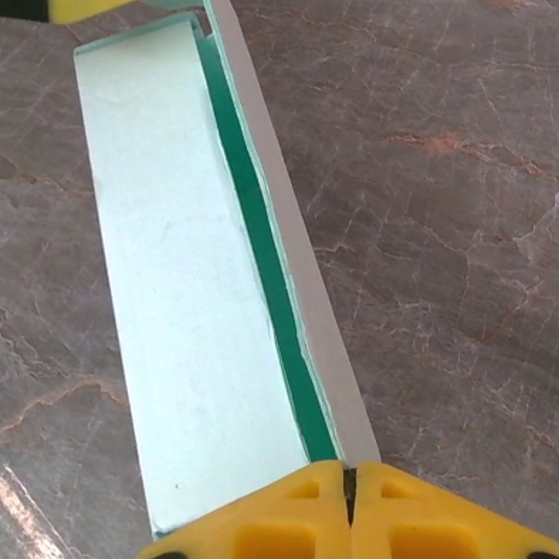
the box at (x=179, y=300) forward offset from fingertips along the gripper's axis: 0.06 m.
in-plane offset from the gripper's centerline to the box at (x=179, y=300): Left: 0.04 m, up: 0.01 m.
